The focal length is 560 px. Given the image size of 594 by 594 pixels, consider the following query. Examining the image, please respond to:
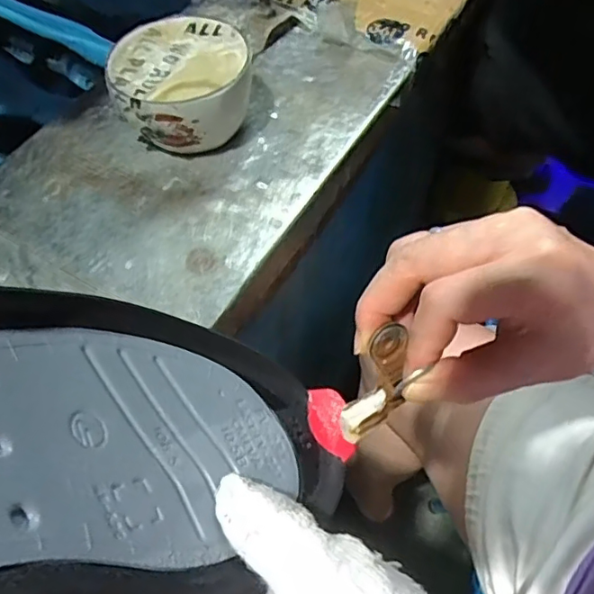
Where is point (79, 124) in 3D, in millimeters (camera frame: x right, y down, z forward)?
(-189, -150, 484)

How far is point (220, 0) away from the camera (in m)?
0.574

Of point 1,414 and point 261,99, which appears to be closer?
point 1,414

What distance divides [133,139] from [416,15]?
292mm

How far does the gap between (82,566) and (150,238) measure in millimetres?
283

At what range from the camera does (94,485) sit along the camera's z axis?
0.571 ft

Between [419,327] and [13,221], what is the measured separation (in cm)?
34.1

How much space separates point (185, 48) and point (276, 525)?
1.216 feet

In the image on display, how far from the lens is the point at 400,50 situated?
0.506 m

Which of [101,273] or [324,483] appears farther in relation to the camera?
[101,273]

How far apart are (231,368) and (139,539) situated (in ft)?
0.328

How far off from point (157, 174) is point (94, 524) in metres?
0.327

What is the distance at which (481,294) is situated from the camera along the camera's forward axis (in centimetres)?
20.4

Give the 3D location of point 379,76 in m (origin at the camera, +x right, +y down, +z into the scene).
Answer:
(0.073, -0.195, 0.493)

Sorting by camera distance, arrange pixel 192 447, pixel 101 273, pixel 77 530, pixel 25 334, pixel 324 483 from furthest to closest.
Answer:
1. pixel 101 273
2. pixel 324 483
3. pixel 192 447
4. pixel 25 334
5. pixel 77 530

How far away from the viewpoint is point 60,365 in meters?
0.193

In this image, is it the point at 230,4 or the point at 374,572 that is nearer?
the point at 374,572

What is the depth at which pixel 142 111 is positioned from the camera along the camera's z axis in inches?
15.79

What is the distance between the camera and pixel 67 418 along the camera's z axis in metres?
0.183

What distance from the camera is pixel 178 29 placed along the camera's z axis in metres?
0.441

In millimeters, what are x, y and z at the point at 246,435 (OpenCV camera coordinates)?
(-22, 61, 246)

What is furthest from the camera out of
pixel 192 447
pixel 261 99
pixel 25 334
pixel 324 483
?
pixel 261 99

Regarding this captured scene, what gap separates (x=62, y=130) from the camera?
47.7 cm
